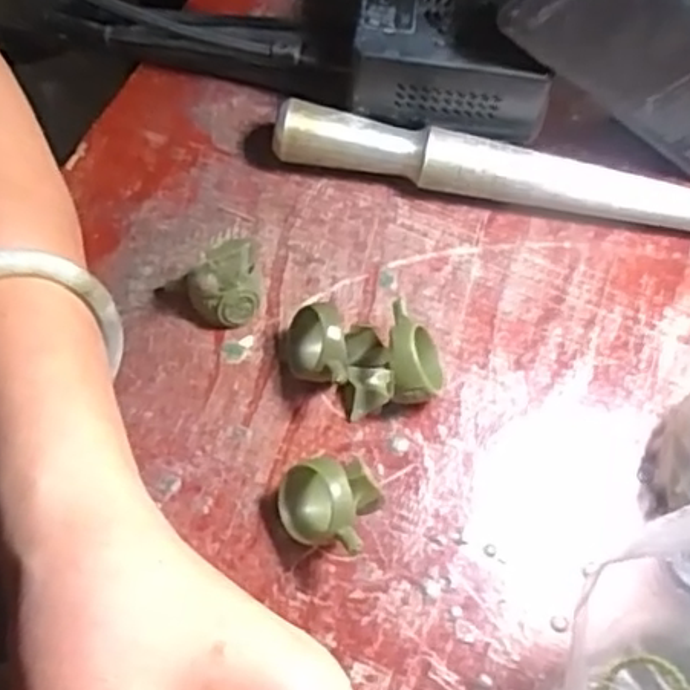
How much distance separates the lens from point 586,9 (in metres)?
0.285

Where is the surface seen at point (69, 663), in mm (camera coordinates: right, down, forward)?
(-59, 69, 185)

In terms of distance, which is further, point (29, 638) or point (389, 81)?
point (389, 81)

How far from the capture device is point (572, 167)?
33.5cm

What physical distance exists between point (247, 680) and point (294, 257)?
0.592ft

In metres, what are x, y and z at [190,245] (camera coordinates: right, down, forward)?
(-0.059, -0.038, 0.333)

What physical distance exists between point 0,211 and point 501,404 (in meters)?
0.178

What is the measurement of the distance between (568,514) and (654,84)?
0.158m

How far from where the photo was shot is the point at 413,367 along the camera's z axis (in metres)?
0.286

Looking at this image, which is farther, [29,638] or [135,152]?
[135,152]

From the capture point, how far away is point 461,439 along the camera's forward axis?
30.2 centimetres

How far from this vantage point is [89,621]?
0.189 meters

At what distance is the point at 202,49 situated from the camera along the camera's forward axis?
369mm

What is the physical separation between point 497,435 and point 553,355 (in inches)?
1.58

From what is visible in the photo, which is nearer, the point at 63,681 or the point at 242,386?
the point at 63,681

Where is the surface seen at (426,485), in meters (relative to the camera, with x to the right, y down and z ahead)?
(0.028, 0.048, 0.293)

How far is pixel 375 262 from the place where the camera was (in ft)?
1.097

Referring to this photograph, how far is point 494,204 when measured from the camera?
1.138 ft

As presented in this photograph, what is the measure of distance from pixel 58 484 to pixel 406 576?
0.388 ft

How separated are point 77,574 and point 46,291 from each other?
0.097 meters

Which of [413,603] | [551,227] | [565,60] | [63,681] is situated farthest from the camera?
[551,227]

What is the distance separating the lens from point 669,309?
33.1cm

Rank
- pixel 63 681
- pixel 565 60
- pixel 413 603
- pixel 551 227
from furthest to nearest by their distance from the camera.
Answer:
1. pixel 551 227
2. pixel 565 60
3. pixel 413 603
4. pixel 63 681
